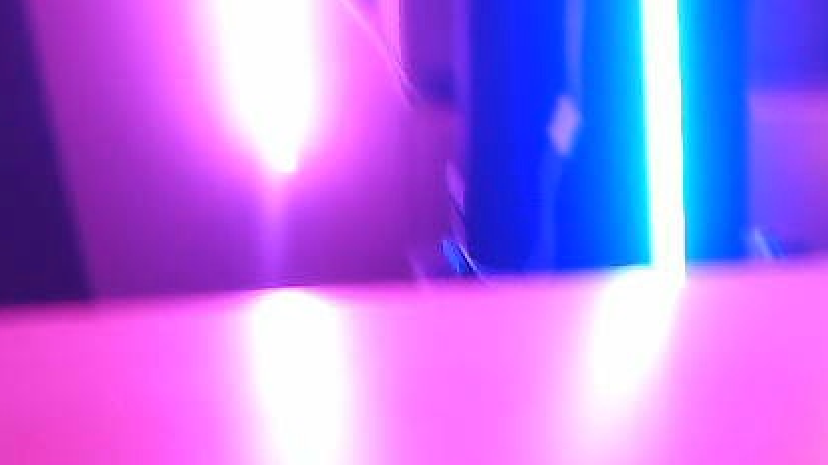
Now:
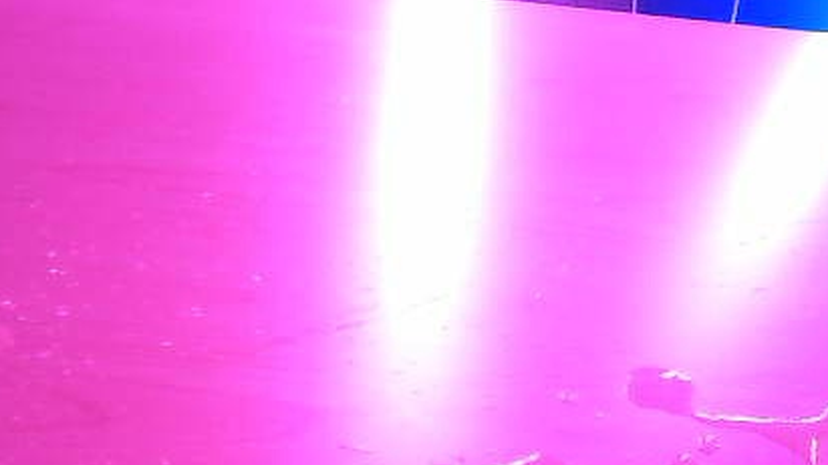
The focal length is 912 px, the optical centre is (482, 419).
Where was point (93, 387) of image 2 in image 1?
out of view
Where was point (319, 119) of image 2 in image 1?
out of view
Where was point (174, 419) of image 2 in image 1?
out of view
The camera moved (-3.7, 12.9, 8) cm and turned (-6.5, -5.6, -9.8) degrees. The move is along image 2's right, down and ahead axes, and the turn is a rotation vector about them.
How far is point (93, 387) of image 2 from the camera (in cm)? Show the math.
Match in image 1: out of view, so can't triangulate
Depth ≈ 32.5 cm
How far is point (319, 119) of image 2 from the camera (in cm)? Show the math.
Match in image 1: out of view, so can't triangulate
Depth ≈ 54.9 cm
